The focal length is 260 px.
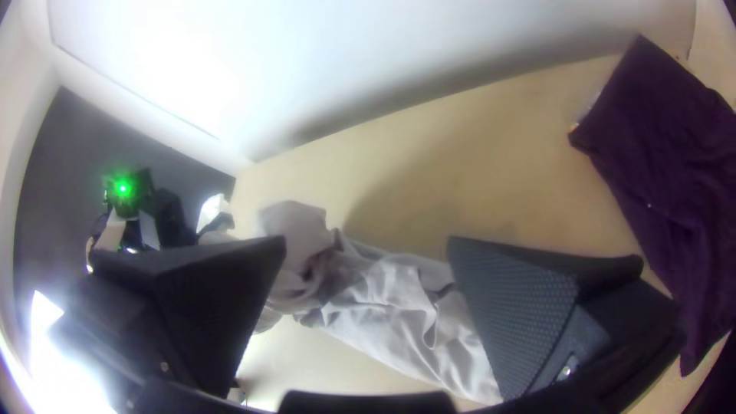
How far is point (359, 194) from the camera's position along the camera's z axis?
0.45m

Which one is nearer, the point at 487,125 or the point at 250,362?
the point at 487,125

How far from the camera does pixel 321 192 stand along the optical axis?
51.4 centimetres

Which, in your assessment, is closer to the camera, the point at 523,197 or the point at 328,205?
the point at 523,197

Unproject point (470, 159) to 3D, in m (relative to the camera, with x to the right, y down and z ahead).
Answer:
(0.138, -0.023, 0.340)

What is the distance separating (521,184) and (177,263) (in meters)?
0.33

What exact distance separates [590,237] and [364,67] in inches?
23.03

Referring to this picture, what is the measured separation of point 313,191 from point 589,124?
48.6 centimetres

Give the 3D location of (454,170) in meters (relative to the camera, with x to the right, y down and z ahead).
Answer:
(0.118, -0.007, 0.349)

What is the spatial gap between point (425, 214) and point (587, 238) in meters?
0.22

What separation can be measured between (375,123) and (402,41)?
0.20 metres

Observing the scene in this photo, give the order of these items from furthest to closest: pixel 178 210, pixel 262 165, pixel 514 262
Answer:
pixel 262 165 → pixel 178 210 → pixel 514 262

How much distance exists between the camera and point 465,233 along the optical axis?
30.6 cm

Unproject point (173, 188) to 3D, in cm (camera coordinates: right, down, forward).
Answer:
(-130.9, 8.4, 141.5)

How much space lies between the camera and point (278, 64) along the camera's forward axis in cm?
63.7

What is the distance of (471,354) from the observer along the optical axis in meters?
0.22

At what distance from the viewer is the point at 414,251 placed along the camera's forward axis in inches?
13.41

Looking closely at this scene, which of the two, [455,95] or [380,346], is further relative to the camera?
[455,95]

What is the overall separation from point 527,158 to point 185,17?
0.80m

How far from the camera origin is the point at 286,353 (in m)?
0.41

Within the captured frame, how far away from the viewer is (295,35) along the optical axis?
21.04 inches

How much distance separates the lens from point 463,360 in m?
0.22

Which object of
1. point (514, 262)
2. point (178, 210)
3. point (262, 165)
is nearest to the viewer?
point (514, 262)
